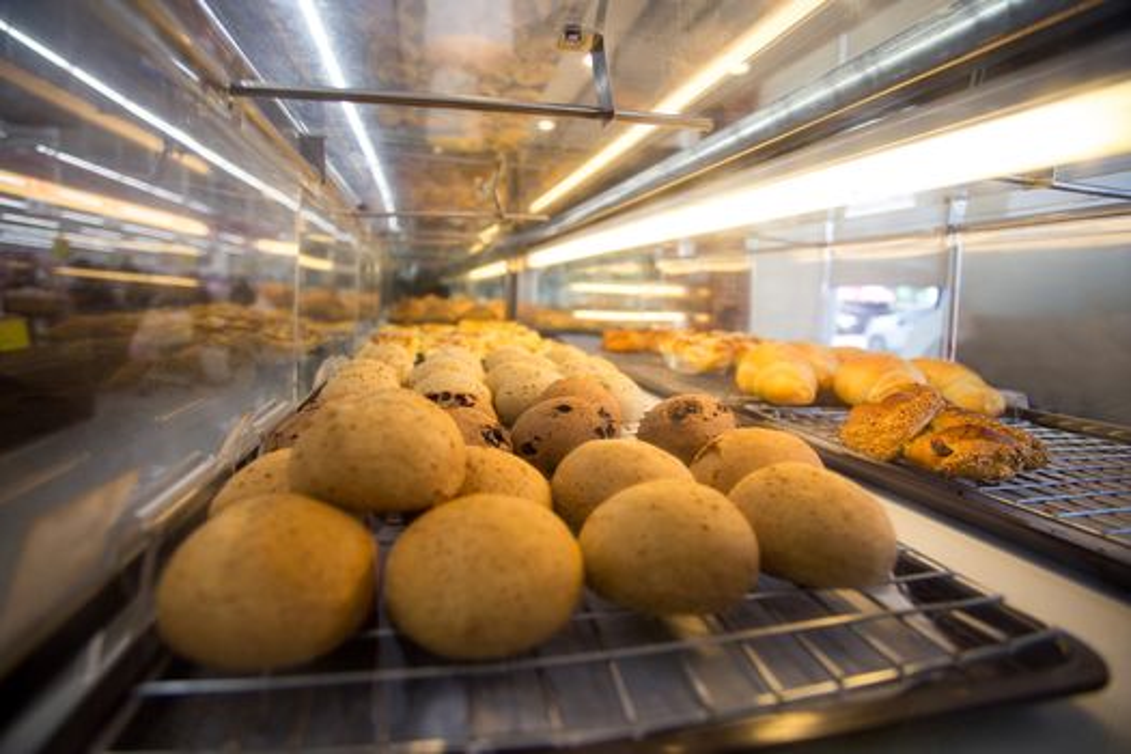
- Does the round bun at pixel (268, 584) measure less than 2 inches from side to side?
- no
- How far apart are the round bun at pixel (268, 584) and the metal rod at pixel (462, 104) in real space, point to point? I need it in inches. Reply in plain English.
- My estimate is 16.0 inches.
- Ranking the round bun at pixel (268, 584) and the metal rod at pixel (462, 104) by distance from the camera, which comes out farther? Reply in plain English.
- The metal rod, I'd say.
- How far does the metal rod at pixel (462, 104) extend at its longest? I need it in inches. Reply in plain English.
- close to 15.9 inches
